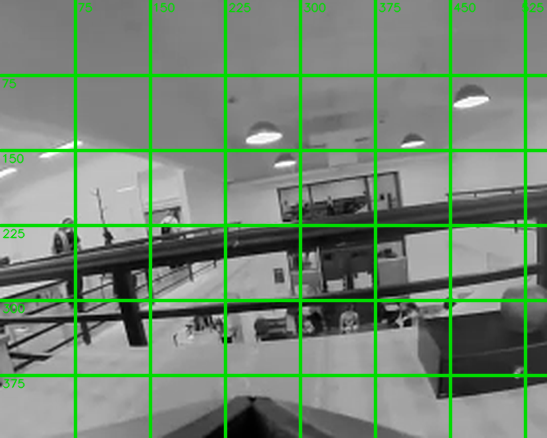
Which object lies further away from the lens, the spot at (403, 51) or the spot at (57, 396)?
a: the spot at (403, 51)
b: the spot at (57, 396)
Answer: a
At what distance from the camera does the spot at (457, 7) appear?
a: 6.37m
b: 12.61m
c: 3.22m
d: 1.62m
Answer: c
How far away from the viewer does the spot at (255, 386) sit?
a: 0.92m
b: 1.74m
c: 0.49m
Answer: c
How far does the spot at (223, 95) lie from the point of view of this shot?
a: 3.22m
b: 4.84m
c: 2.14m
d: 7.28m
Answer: b
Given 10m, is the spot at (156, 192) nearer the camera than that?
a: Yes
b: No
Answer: a
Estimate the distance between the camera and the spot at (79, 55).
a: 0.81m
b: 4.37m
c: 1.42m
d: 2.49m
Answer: d
